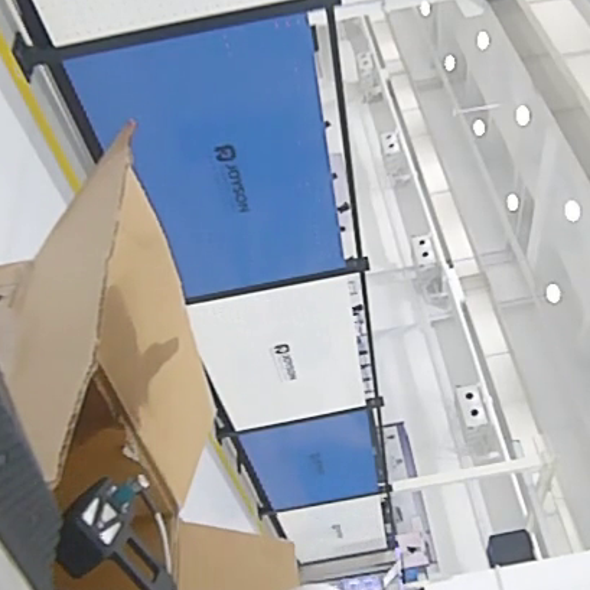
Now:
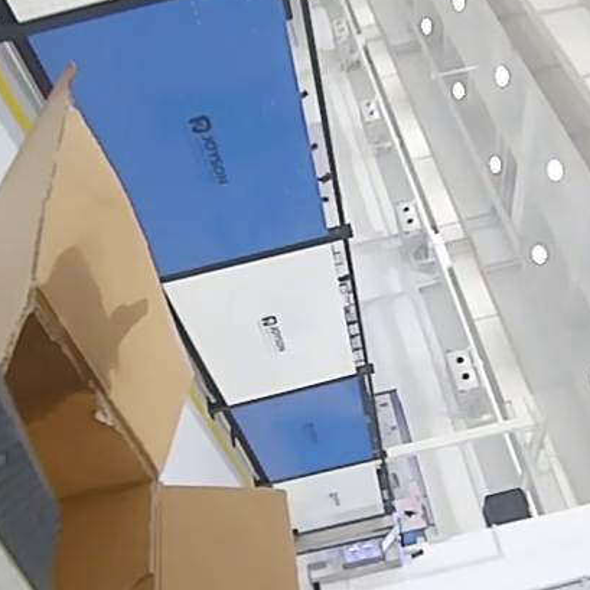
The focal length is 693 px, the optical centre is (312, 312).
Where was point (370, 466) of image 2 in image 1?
[374, 499]
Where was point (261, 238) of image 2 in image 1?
[279, 267]
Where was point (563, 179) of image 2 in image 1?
[580, 220]
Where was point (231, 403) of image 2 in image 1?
[239, 429]
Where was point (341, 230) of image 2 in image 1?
[357, 261]
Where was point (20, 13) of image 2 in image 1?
[57, 38]
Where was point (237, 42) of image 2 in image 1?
[265, 73]
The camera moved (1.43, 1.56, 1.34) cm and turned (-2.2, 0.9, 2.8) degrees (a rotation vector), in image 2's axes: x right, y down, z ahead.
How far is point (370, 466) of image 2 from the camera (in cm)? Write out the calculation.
Same point in image 1: (374, 499)
Lens distortion: small
Corrected for the turn = (374, 499) rotated by (2.2, -0.9, -2.8) degrees = (371, 468)
Shift in y = 468 - 466 = 2 px, too small to triangulate
Depth by eye: about 553.6 cm
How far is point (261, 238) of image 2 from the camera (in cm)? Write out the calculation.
Same point in image 1: (279, 267)
Lens distortion: small
Corrected for the turn = (279, 267) rotated by (2.2, -0.9, -2.8) degrees = (265, 242)
Shift in x = 265 - 261 = 4 px, too small to triangulate
Depth by eye: about 341.5 cm
